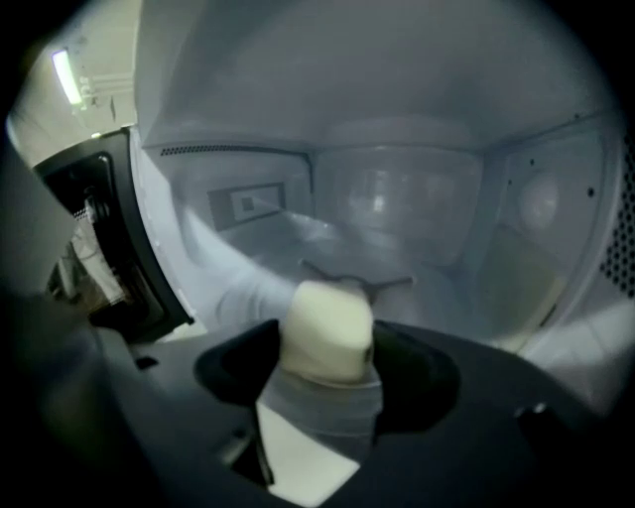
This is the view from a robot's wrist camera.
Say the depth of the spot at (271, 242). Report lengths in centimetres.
approx. 25.0 centimetres
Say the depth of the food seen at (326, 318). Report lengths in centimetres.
approx. 8.8 centimetres
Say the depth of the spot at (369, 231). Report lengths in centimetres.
approx. 26.9 centimetres
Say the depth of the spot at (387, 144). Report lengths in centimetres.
approx. 18.6 centimetres
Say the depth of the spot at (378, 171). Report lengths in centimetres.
approx. 21.7 centimetres
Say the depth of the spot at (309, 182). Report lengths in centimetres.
approx. 27.9 centimetres
